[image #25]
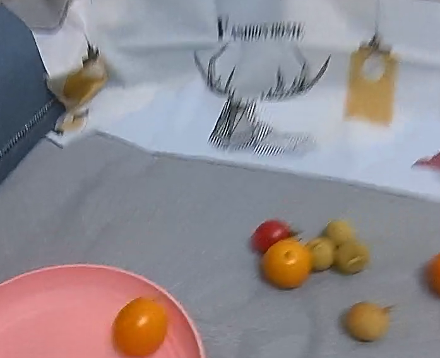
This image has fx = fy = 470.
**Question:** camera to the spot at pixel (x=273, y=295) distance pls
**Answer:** 0.357 m from the camera.

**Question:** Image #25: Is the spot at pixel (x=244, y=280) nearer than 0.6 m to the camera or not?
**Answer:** yes

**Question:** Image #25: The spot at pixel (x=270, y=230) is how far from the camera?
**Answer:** The camera is 0.390 m from the spot at pixel (x=270, y=230).

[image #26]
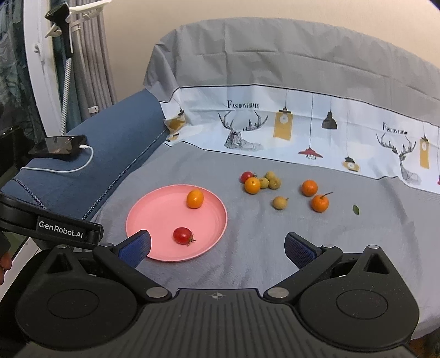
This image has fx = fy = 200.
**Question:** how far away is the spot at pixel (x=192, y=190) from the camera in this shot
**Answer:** Depth: 0.434 m.

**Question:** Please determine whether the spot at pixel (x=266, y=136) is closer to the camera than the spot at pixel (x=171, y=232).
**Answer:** no

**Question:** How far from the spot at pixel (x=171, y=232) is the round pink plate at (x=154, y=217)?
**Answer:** That's roughly 0.054 m.

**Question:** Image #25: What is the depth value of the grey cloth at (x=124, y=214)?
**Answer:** Estimated at 0.439 m.

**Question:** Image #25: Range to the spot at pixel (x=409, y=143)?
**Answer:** I'd say 0.528 m.

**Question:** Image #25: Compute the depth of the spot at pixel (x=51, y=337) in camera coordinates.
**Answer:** It's about 0.313 m away.

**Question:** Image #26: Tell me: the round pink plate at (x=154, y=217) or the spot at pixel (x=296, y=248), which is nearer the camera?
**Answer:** The spot at pixel (x=296, y=248) is in front.

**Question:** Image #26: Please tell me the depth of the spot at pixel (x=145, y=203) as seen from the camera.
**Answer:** The depth is 0.425 m.

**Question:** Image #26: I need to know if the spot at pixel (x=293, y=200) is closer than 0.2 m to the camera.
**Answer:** no

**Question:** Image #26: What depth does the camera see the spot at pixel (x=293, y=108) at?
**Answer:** Looks like 0.636 m.

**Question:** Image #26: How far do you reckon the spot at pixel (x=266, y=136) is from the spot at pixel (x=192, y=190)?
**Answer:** 0.361 m

